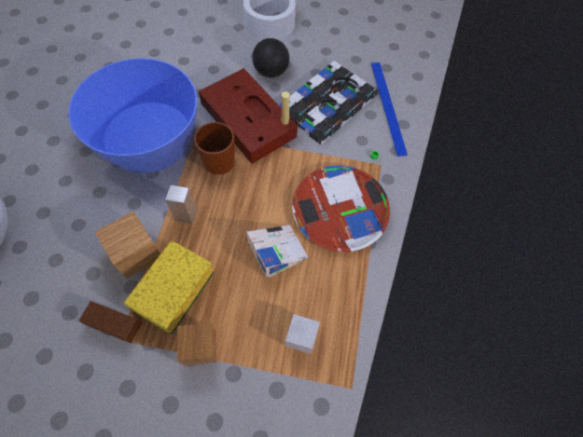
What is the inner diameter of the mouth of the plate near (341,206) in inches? about 5.6 inches
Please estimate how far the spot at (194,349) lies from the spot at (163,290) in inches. about 3.6 inches
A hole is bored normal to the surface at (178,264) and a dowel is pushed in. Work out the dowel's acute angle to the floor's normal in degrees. about 0 degrees
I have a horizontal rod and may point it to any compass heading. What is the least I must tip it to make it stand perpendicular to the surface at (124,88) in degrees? about 17 degrees
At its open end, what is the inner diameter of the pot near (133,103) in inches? about 7.2 inches
